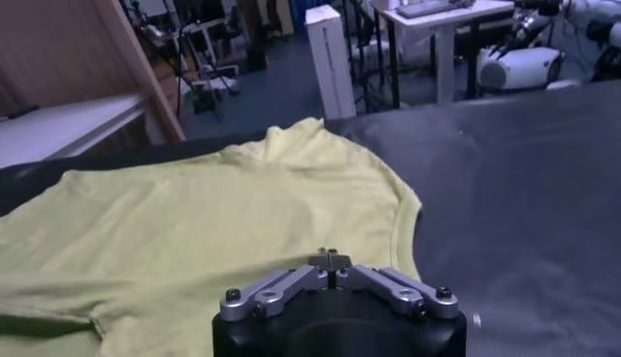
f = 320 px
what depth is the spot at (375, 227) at around 30.4 centimetres
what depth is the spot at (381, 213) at around 31.8 centimetres
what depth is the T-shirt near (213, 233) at around 34.7 centimetres
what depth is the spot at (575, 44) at around 280.0 centimetres
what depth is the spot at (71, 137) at around 87.2 centimetres
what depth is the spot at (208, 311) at around 25.9 centimetres
